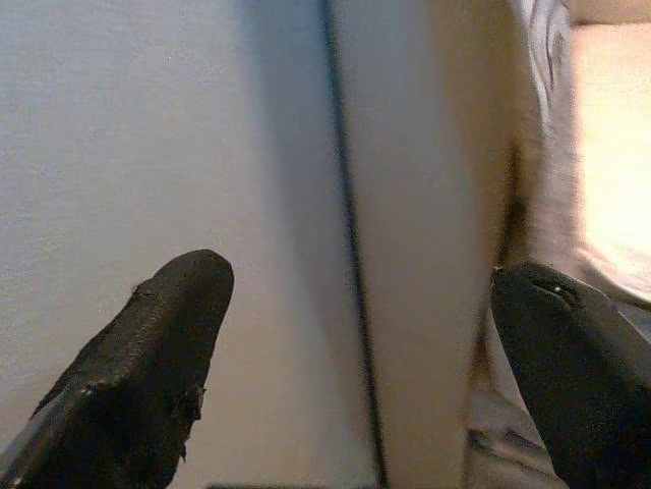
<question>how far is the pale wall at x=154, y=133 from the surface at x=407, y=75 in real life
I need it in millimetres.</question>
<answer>199</answer>
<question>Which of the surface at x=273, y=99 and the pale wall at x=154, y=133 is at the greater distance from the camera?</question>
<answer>surface at x=273, y=99</answer>
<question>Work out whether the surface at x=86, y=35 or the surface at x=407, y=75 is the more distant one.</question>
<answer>surface at x=407, y=75</answer>
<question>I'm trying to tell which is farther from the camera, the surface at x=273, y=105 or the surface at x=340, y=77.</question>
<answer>surface at x=340, y=77</answer>
